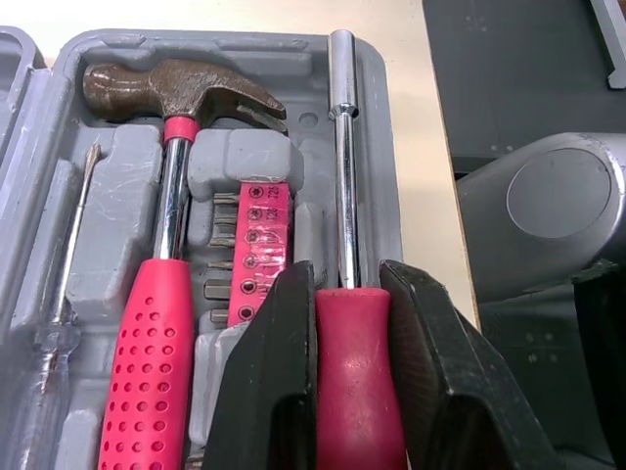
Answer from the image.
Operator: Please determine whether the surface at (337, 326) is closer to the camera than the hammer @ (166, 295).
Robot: yep
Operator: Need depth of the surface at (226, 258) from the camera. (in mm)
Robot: Close to 123 mm.
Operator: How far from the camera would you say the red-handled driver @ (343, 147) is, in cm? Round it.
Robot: I'd estimate 12 cm.
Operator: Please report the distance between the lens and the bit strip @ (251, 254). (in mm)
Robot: About 116 mm from the camera.
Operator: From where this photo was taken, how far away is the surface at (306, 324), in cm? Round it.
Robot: About 7 cm from the camera.
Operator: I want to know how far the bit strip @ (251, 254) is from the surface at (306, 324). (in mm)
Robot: 50 mm
